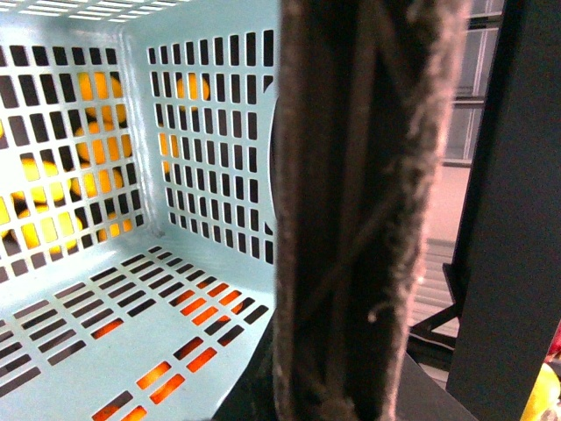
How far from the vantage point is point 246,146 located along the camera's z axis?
0.908 feet

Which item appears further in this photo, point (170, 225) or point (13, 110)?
point (170, 225)

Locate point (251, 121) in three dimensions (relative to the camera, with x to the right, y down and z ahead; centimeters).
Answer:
(-2.2, -7.2, 26.7)

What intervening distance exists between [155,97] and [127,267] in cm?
15.6

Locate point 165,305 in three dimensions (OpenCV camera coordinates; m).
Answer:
(-0.094, 0.074, 0.285)

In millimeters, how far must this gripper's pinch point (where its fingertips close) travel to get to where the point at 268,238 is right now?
194

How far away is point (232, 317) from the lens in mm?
277

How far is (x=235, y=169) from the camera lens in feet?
0.951

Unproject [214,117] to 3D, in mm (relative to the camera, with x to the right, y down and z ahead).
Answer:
(-53, -79, 282)

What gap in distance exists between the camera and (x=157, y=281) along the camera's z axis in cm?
31.0

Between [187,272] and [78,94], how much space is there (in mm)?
173

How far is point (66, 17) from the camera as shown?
0.256 metres

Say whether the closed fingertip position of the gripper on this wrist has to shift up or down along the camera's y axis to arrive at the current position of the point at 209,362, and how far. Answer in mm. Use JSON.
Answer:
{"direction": "down", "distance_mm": 80}

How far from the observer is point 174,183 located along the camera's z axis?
0.330m

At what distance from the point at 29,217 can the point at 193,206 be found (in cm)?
12.8

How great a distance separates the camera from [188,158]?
0.311m

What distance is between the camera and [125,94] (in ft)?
1.015

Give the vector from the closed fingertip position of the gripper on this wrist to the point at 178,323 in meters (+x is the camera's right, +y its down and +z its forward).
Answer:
(-0.088, 0.062, 0.168)

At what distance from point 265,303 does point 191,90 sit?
185 millimetres

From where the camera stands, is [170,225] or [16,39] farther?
[170,225]

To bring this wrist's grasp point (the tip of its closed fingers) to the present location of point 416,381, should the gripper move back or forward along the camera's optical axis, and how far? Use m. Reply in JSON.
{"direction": "back", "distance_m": 0.044}

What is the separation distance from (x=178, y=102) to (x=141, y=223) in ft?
0.430

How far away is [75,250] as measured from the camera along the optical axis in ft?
1.003

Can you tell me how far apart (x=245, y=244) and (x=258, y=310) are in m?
0.060
